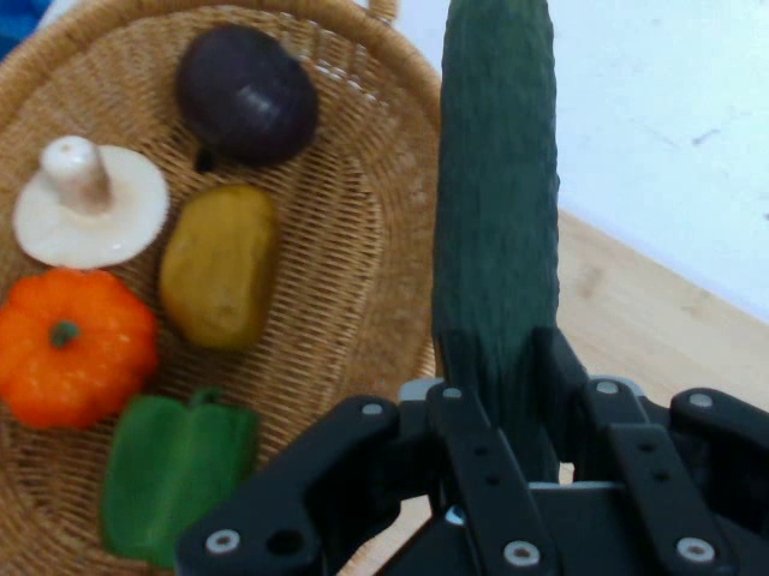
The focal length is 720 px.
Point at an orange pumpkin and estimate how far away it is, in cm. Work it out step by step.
Location: (78, 336)
Edge pixels: (79, 271), (79, 427)
Apparent size = 427 − 271 = 156 px
Physical size ≈ 7.8 cm
Distance = focal length × physical size ÷ apparent size = 720 × 7.8 ÷ 156 = 36.0 cm
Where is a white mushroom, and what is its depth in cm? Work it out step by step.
Location: (91, 209)
Edge pixels: (23, 190), (162, 225)
Apparent size = √((162 − 23)² + (225 − 190)²) = 143 px
Physical size ≈ 7.6 cm
Distance = focal length × physical size ÷ apparent size = 720 × 7.6 ÷ 143 = 38.3 cm
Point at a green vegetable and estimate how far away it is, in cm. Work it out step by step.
Location: (498, 185)
Edge pixels: (435, 239), (556, 240)
Apparent size = √((556 − 435)² + (240 − 239)²) = 121 px
Physical size ≈ 3.4 cm
Distance = focal length × physical size ÷ apparent size = 720 × 3.4 ÷ 121 = 20.2 cm
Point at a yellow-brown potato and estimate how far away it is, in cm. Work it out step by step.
Location: (220, 258)
Edge pixels: (207, 346), (230, 186)
Apparent size = √((230 − 207)² + (346 − 186)²) = 162 px
Physical size ≈ 8.6 cm
Distance = focal length × physical size ÷ apparent size = 720 × 8.6 ÷ 162 = 38.2 cm
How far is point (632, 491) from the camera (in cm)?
10.8
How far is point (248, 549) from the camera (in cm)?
10.3
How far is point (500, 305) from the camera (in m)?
0.192
